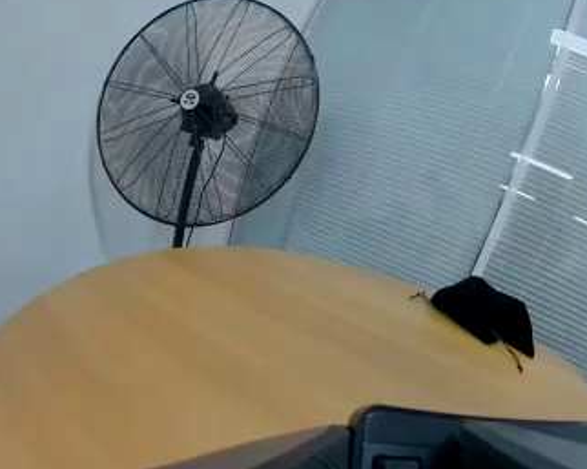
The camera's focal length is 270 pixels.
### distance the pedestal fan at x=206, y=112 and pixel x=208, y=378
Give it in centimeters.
89.4 cm

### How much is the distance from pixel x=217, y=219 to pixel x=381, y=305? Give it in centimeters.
72.4 cm

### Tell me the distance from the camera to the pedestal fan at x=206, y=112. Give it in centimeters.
92.3 cm

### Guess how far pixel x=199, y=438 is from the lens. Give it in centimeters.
15.4 cm

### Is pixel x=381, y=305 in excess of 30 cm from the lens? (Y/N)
Y

